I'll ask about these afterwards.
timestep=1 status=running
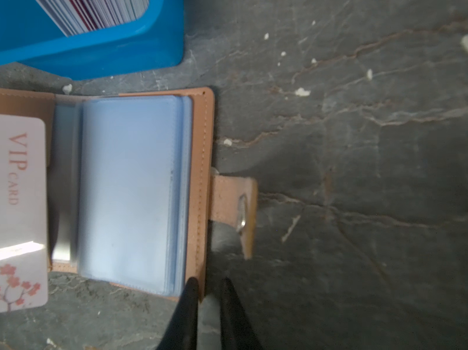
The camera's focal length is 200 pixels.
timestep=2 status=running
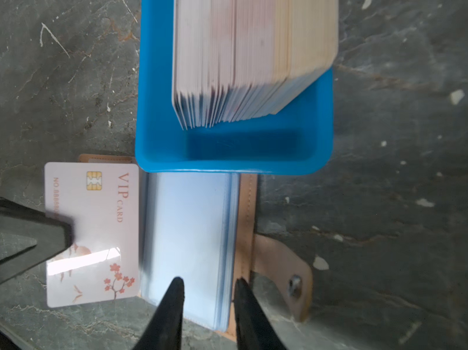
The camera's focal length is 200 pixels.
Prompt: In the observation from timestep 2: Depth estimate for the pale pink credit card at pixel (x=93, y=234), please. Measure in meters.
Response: Close to 0.116 m.

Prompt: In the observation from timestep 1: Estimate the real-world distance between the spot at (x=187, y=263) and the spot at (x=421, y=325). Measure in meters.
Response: About 0.101 m.

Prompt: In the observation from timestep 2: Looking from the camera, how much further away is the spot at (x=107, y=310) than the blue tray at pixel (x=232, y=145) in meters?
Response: The spot at (x=107, y=310) is 0.029 m farther back.

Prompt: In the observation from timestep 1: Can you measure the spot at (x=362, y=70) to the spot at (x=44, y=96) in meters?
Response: Approximately 0.176 m.

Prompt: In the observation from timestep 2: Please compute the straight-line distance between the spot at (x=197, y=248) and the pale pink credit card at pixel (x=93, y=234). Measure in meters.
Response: Roughly 0.068 m.

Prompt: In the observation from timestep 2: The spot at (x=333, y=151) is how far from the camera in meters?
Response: 0.119 m or so.

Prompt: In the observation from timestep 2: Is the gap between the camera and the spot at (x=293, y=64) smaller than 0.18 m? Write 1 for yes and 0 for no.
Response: 1

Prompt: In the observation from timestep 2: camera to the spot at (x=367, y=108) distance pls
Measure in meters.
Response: I'd estimate 0.115 m.

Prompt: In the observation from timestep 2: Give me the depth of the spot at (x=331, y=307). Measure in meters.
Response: Maybe 0.117 m.

